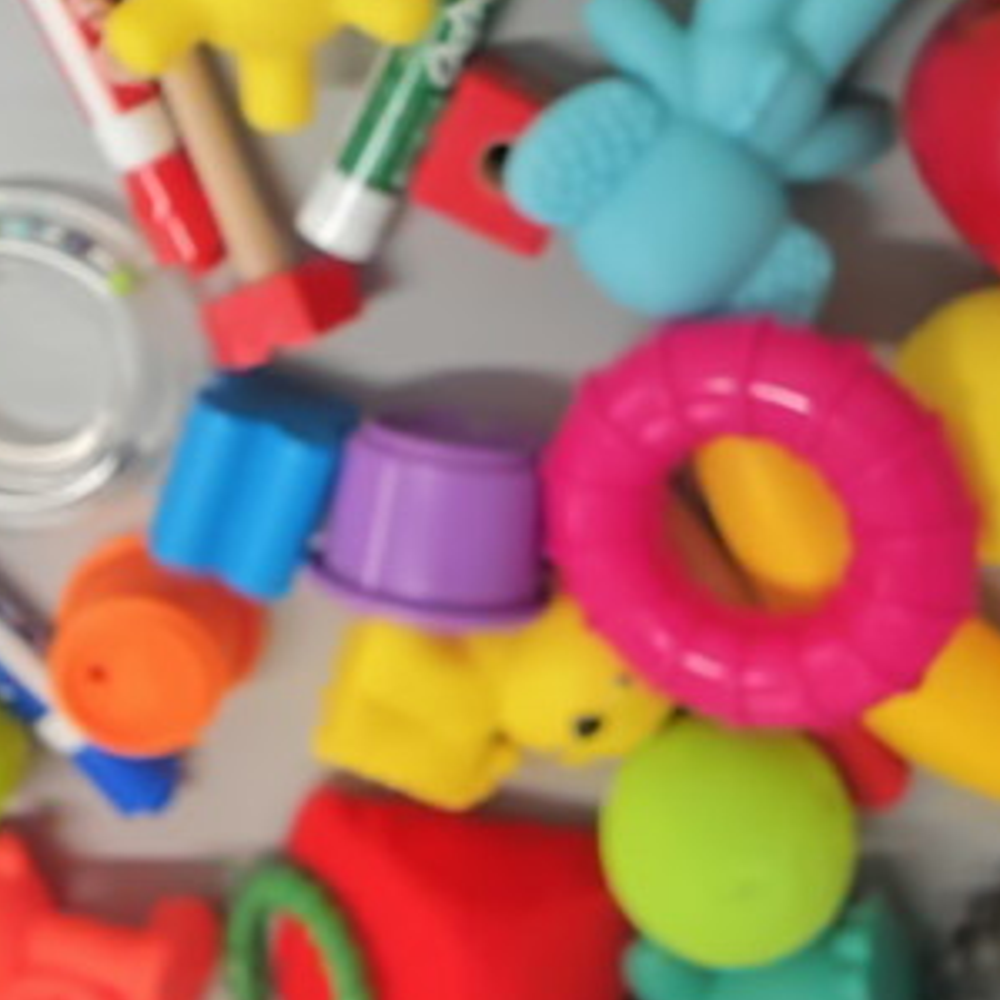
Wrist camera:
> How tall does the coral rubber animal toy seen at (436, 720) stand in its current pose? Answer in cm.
3.9 centimeters
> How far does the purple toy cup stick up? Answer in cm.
5.0 centimeters
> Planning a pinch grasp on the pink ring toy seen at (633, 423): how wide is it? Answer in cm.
9.1 centimeters
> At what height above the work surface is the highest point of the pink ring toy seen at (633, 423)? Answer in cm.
7.1 centimeters
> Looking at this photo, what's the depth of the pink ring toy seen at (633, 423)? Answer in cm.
36.3 centimeters
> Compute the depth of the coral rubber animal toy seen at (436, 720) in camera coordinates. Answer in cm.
40.3 centimeters
